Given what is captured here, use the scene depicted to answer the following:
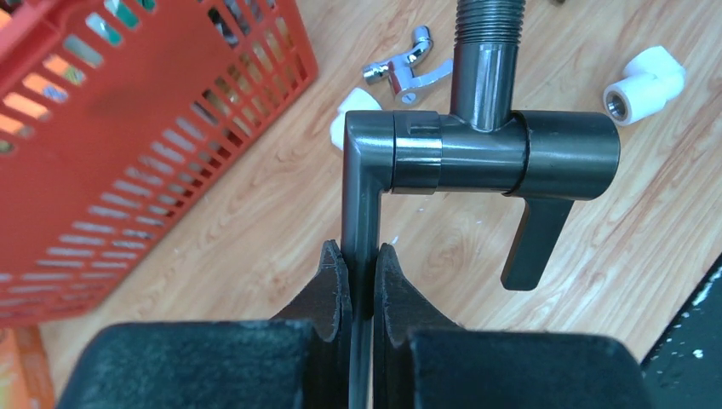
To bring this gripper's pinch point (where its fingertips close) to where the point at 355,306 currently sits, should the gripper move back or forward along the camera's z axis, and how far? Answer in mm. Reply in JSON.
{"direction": "back", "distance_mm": 63}

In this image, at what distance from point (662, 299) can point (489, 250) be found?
13.4cm

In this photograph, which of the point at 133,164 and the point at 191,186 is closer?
the point at 133,164

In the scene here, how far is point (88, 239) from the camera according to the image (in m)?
0.325

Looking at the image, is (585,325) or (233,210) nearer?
(585,325)

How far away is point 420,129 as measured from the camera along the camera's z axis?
11.0 cm

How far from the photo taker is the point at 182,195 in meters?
0.378

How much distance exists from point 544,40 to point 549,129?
32.1 centimetres

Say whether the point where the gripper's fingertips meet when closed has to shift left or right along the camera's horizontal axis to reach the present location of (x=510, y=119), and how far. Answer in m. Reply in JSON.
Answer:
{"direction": "right", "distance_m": 0.046}

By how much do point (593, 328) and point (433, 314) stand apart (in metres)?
0.278

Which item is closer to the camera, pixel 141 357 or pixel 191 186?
pixel 141 357

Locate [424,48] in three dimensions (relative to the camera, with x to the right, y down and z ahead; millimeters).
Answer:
(59, -165, 379)

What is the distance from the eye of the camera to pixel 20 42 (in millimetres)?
189

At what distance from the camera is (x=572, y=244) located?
0.312 m

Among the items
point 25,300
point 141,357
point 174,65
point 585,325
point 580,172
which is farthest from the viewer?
point 25,300

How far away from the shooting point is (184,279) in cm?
39.0

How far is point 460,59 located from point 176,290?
0.384m

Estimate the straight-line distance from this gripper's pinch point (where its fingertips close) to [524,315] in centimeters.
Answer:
21.8

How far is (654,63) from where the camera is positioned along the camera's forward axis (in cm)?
30.3

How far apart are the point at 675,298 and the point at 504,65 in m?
0.291

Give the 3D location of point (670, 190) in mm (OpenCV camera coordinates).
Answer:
(255, -15, 306)

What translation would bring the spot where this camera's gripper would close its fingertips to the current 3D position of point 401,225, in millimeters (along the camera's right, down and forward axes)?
(34, -1, 202)

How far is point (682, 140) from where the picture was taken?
0.314 metres

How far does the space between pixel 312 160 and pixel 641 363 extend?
0.337m

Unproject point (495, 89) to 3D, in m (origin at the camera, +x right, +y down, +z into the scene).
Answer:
(0.037, -0.035, 0.108)

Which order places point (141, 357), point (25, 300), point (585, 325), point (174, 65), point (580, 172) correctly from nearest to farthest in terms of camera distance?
point (141, 357) < point (580, 172) < point (174, 65) < point (585, 325) < point (25, 300)

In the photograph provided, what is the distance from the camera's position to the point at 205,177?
0.386 metres
